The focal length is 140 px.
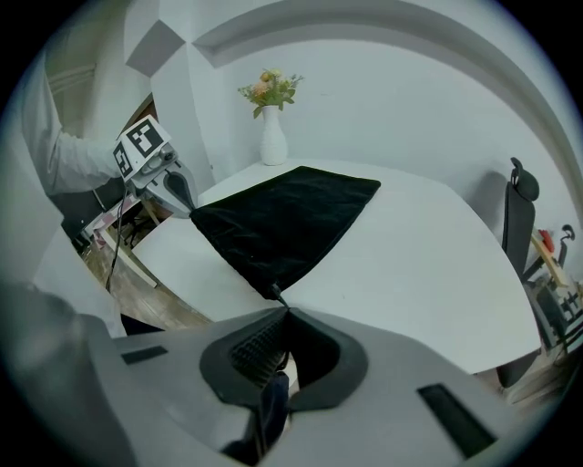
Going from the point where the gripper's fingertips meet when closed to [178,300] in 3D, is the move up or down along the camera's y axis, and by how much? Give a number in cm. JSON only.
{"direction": "down", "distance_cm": 2.3}

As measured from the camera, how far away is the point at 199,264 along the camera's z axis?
161 millimetres

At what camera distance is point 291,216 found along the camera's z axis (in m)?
0.207

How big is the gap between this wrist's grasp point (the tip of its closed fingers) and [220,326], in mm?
51

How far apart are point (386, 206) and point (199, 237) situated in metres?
0.341

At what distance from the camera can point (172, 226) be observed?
22.9cm

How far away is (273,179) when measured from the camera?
34.1 cm

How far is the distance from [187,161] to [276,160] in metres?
0.680

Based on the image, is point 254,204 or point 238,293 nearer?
point 238,293

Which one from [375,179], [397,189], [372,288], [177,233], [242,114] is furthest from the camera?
[242,114]

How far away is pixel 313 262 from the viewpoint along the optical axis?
153 mm

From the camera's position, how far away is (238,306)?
12.0cm

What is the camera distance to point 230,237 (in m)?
0.180

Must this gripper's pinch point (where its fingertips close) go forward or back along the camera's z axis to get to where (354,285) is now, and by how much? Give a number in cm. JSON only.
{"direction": "forward", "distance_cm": 2.2}

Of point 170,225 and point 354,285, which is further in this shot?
point 170,225

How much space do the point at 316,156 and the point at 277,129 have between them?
0.333 m

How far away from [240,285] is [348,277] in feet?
0.376

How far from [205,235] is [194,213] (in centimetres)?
7.8

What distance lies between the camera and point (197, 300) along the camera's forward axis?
0.405 ft

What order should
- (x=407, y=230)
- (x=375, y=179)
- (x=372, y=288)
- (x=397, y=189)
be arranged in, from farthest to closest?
(x=375, y=179) > (x=397, y=189) > (x=407, y=230) > (x=372, y=288)

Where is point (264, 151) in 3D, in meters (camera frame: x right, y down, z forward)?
(-0.097, -0.302, 0.440)

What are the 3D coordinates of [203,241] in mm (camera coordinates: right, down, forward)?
(-137, 7, 193)

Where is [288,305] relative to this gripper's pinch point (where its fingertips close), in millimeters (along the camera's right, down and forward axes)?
(4, 11, 15)

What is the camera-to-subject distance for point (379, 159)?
0.570 meters

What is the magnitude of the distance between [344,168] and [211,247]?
0.451 metres

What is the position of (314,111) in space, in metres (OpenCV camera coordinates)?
(0.108, -0.591, 0.515)

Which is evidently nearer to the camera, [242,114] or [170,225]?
[170,225]
